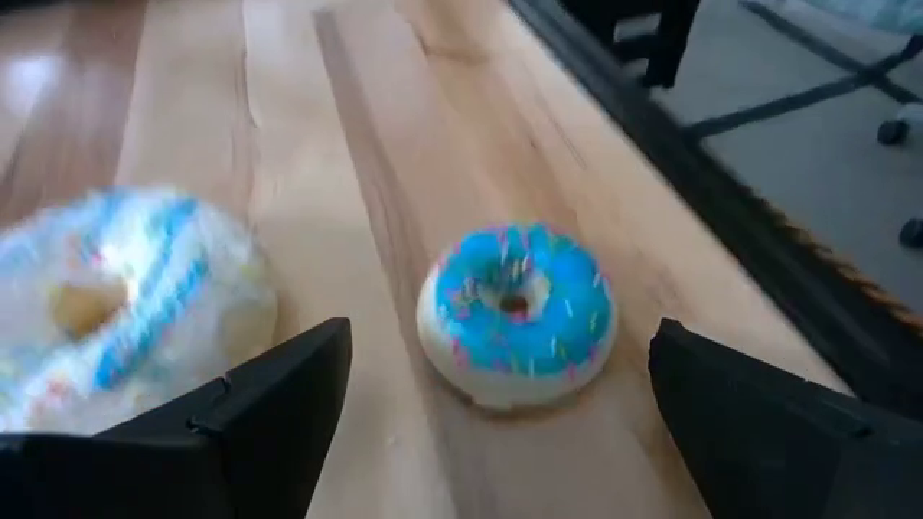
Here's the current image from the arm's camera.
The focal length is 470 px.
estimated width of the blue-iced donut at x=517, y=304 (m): 0.05
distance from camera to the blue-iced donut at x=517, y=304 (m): 0.11
